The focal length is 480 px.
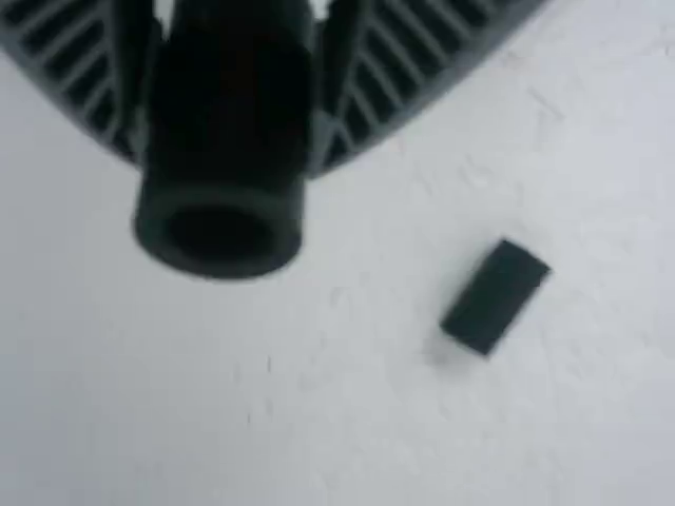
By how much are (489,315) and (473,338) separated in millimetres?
15

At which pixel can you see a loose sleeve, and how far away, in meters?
(496, 294), 0.253 meters

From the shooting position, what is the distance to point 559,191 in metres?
0.269

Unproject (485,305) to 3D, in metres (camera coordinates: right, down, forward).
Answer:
(0.082, 0.032, 0.254)

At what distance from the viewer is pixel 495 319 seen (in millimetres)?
251

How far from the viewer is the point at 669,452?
0.233 meters

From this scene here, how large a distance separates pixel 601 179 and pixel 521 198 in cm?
4.3

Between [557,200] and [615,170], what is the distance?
35mm

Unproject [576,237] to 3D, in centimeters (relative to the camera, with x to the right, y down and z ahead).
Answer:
(13.4, -0.4, 26.3)

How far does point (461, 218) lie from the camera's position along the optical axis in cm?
27.6

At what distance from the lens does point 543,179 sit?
27.2 centimetres

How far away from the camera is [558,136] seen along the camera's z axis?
0.275 meters

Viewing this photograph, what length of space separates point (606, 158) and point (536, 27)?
0.296 ft

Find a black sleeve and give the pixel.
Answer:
(219, 199)

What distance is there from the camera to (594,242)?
0.260 meters

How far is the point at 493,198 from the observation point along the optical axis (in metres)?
0.275
